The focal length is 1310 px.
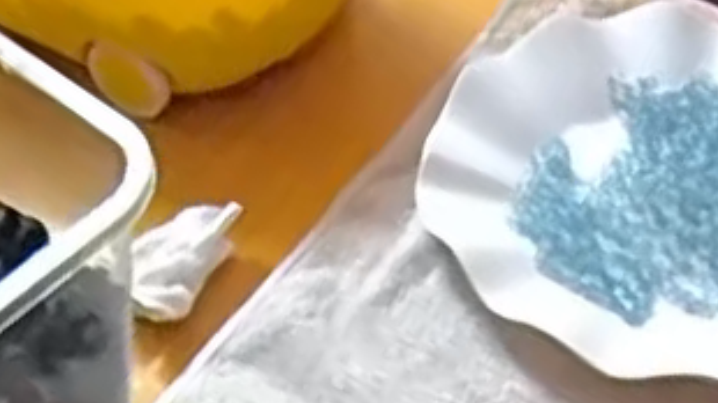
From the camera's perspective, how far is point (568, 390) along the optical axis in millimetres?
458

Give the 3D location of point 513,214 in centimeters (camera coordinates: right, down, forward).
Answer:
(5.9, 0.5, 50.5)

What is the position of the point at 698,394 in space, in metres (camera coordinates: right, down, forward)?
(0.114, 0.065, 0.449)

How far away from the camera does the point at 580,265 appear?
48.5cm

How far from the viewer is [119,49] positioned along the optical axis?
53.4 centimetres

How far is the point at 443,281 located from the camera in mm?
497

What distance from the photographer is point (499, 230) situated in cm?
49.6

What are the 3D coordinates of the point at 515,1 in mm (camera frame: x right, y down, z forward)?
(71, -92, 596)

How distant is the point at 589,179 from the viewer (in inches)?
20.33

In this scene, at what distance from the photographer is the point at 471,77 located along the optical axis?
1.765 feet

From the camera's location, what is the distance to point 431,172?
506 mm

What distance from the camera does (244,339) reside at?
48.3cm
